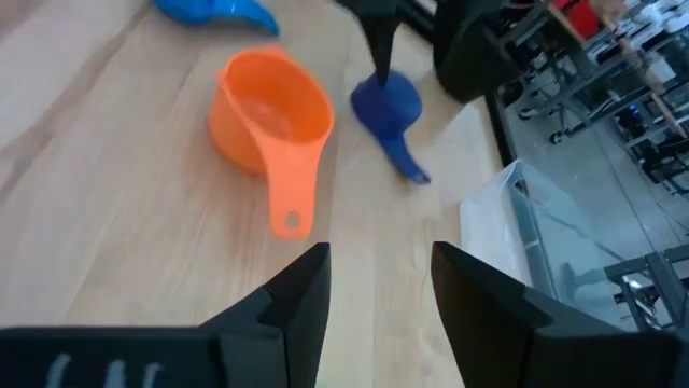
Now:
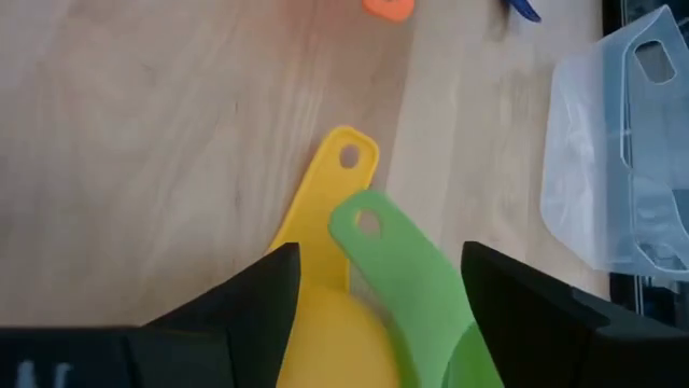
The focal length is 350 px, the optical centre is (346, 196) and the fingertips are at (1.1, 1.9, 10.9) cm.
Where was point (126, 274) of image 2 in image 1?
out of view
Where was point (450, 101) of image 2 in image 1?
[367, 260]
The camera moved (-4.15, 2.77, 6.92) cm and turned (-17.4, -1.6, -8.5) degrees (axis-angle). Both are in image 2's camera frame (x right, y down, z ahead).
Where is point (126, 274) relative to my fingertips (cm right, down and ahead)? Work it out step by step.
In image 1: out of view, so can't triangulate
Depth by eye ≈ 10.6 cm
Right of the camera = (x − centre x) × depth ÷ focal length = (126 − 346) × 10.6 ÷ 350 = -6.7 cm
Down from the camera = (y − centre y) × depth ÷ focal length = (274 − 196) × 10.6 ÷ 350 = 2.4 cm
From the fingertips = (right, down, depth) − fingertips = (-6.7, 2.4, 10.6) − (1.1, 1.9, 10.9) = (-7.8, 0.5, -0.3) cm
Between the fingers? no
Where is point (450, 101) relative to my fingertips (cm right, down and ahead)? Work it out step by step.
In image 1: (367, 260)
Lens distortion: small
Corrected for the turn = (367, 260) rotated by (17.4, 1.6, 8.5) degrees = (375, 156)
Shift in x = 375 − 450 = -75 px
Pixels from centre = 375 − 346 = 29 px
Depth = (focal length × move right − pixels from centre × move ahead) ÷ shift = (350 × (-4.15) − 29 × 6.92) ÷ (-75) = (-1452.5 − 200.68) ÷ (-75) = -1653.18 ÷ (-75) = 22.0 cm
Right of the camera = (x − centre x) × depth ÷ focal length = (450 − 346) × 22.0 ÷ 350 = 6.5 cm
Down from the camera = (y − centre y) × depth ÷ focal length = (101 − 196) × 22.0 ÷ 350 = -6.0 cm
From the fingertips = (right, down, depth) − fingertips = (6.5, -6.0, 22.0) − (1.1, 1.9, 10.9) = (5.4, -7.9, 11.1) cm
Between the fingers? no
